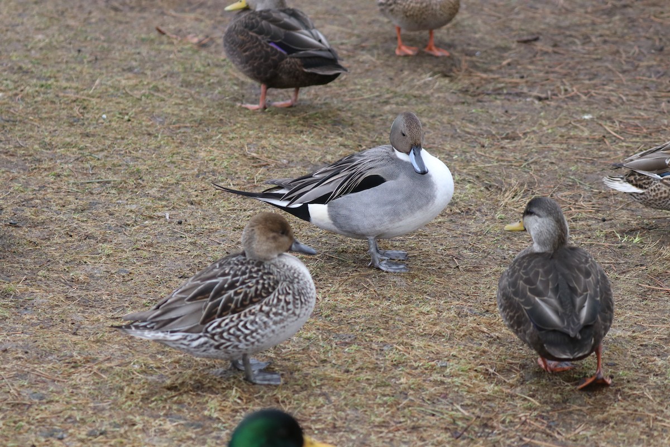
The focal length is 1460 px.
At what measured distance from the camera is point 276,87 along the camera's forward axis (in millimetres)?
14422

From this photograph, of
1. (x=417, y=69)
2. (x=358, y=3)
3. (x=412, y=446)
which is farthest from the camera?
(x=358, y=3)

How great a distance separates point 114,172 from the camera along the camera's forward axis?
11906mm

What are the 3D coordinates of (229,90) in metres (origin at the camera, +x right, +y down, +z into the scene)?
(-1.13, -1.41, 15.58)

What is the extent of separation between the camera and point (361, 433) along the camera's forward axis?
6.43 meters

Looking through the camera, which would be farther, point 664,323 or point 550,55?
point 550,55

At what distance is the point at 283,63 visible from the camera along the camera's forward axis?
13.9m

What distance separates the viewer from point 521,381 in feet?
23.9

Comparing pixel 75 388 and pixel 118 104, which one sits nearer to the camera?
pixel 75 388

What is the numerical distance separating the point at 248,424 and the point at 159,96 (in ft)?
33.1

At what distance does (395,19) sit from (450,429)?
37.4 feet

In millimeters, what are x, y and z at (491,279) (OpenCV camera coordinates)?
(1008, 362, 9445)

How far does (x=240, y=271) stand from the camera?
7070mm

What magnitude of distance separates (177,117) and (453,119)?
2.74 m

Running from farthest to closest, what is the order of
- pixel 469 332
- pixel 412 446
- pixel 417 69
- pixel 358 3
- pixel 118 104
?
pixel 358 3, pixel 417 69, pixel 118 104, pixel 469 332, pixel 412 446

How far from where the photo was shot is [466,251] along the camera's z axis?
10.2m

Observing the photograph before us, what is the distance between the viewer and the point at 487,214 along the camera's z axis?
1122 cm

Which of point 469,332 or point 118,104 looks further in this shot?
point 118,104

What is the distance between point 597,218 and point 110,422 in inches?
224

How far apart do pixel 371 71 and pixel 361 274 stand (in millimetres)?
7494

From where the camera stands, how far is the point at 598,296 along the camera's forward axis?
6.96 m

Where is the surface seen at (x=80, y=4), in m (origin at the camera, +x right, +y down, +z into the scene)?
(-3.36, -2.89, 19.30)

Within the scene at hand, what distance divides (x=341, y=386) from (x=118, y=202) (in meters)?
4.37
